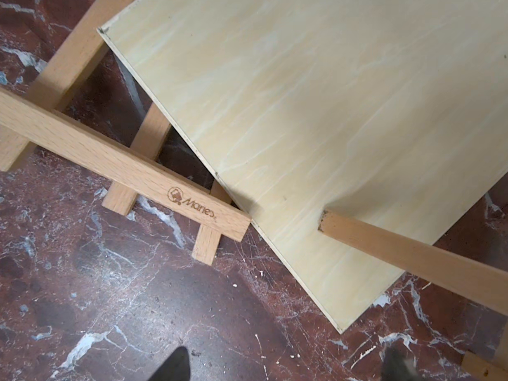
Given the gripper's current pointing direction, how far ahead of the fingertips is the flat board at column 347, row 100? [millimetres] Leave out the unit.
Answer: 182
Calculate the end-effector-frame translation, excluding approach, that aligns the gripper with the flat board at column 347, row 100. [millimetres]
Answer: right by 51, up by 53
In gripper terms, how much left/right and up/down until the tool tip points at the fallen easel at column 98, row 152? [millimetres]
Answer: left by 122, up by 33
If the hand keeps moving straight where it points, how far until the fingertips are level with the fallen easel at column 98, row 152? [millimetres] Leave out the unit.
Answer: 111
